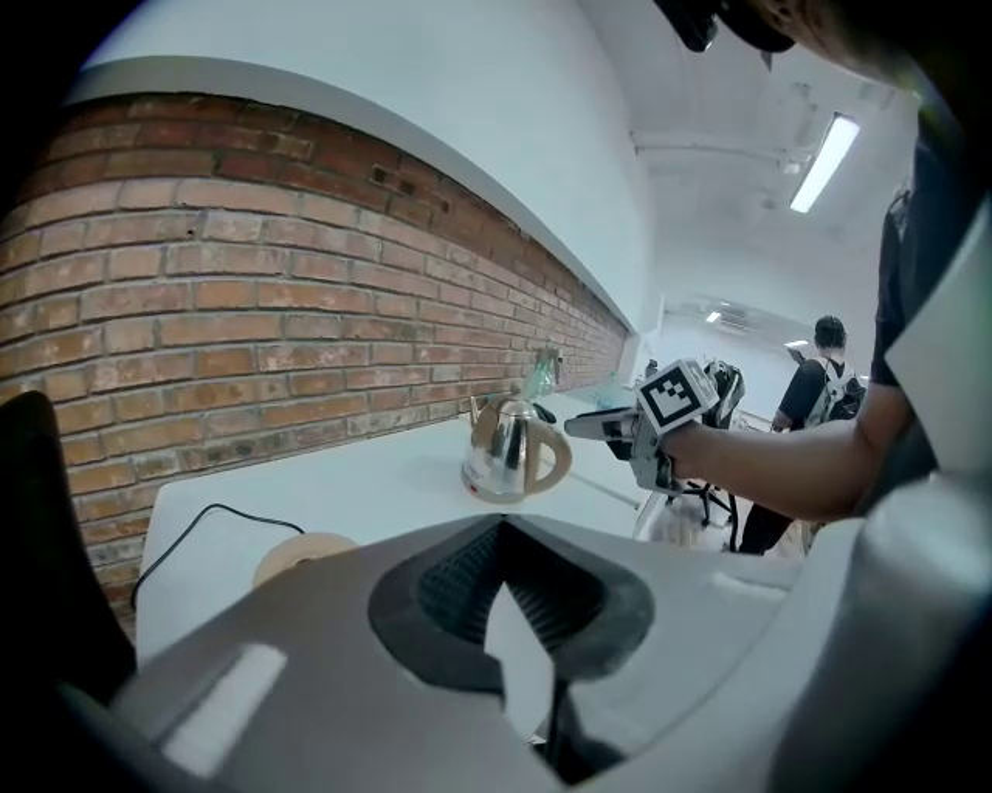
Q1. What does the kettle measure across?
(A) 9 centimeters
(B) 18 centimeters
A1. B

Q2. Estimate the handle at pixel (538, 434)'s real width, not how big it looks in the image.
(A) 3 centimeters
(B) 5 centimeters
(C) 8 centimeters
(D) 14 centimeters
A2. C

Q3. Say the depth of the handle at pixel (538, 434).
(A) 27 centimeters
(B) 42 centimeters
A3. B

